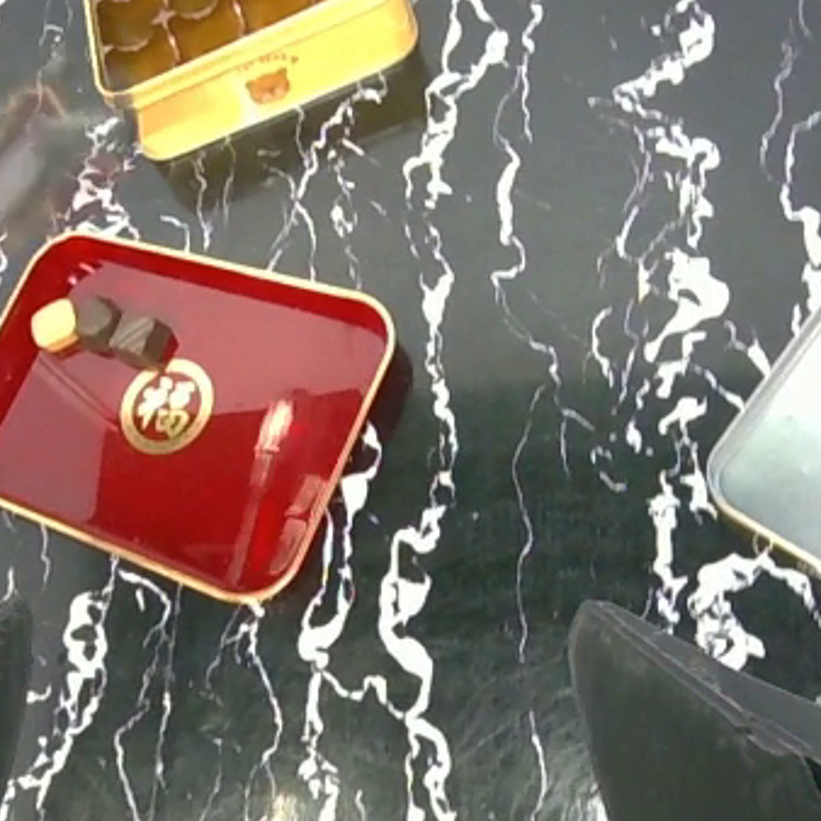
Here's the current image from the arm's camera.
[request] To protect a centred gripper from the gold emblem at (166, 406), on which side should a bumper pad go, right or left?
[reply] left
[request] Suppose I mirror this picture across its vertical axis. Would the gold emblem then appear on the left or right?
[reply] right
